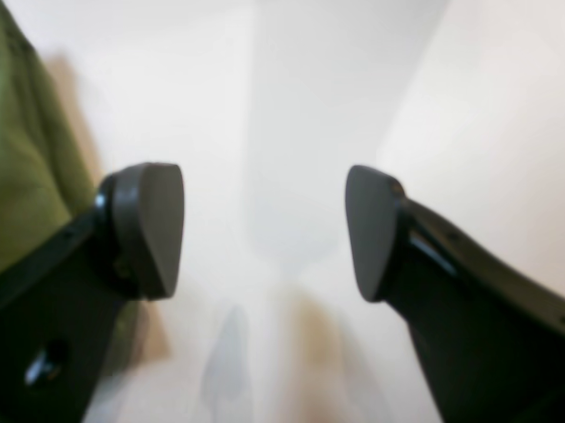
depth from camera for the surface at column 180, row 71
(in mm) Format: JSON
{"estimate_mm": 203}
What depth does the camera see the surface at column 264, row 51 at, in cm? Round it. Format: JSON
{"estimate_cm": 22}
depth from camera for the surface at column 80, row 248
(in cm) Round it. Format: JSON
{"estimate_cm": 7}
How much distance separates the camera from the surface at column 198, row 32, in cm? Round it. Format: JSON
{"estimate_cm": 21}
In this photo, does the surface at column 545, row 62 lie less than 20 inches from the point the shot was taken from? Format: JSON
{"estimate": true}
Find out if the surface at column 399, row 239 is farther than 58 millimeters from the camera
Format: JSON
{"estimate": true}
